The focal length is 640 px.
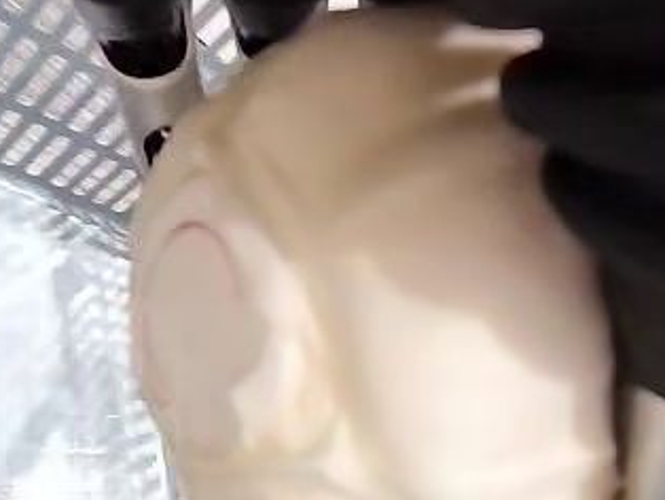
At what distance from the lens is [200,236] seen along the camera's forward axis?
86 millimetres

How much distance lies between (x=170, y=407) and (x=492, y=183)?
53 millimetres

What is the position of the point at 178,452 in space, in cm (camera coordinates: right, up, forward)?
(-2.2, -2.9, 9.0)

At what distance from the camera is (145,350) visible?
94 mm

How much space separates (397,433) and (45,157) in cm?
30.5

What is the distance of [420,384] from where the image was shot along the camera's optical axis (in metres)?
0.071

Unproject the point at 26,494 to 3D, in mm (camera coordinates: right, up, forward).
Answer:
(-137, -110, 280)

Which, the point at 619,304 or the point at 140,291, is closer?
the point at 619,304

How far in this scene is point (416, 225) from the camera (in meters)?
0.073

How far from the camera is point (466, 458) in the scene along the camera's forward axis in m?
0.071

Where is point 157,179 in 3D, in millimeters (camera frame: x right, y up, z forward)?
(-25, 10, 97)

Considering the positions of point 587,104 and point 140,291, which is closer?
point 587,104

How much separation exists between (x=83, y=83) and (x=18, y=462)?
0.558ft

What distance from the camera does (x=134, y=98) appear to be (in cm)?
13.9

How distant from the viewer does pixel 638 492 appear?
7.4 cm

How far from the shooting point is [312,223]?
7.7 cm

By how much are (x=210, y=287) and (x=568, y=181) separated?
45mm

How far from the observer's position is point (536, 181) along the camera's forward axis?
0.071 metres

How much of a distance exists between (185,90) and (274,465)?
0.286 feet

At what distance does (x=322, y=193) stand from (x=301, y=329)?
1.6cm
